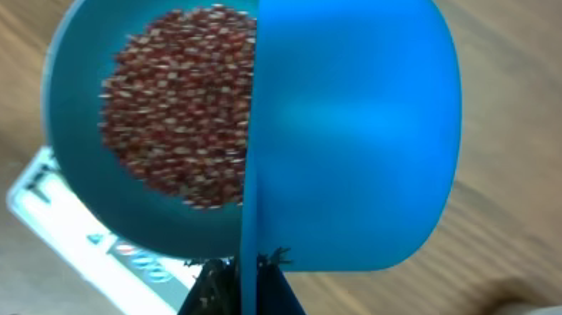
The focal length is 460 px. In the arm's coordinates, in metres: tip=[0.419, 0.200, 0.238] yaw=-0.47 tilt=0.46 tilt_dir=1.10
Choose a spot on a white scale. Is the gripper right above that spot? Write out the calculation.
White scale: at (144, 280)
Spot straight below the gripper: (253, 173)
Gap right in the picture: about -0.075 m
Gap up in the picture: about -0.073 m
Picture right, in the arm's axes = (cos(yaw), sin(yaw)) = (cos(-0.47), sin(-0.47)) = (0.892, -0.453)
Picture up, in the arm's axes = (-sin(yaw), cos(yaw)) = (0.453, 0.892)
Move = gap right * picture right + gap up * picture up = -0.075 * (0.892, -0.453) + (-0.073) * (0.453, 0.892) = (-0.100, -0.031) m
Target = tip + move = (0.419, 0.200) + (-0.100, -0.031) = (0.319, 0.169) m
Length of the move = sqrt((-0.100)^2 + (-0.031)^2) = 0.105 m
Lined up (within 0.02 m)? 0.105 >= 0.02, so no
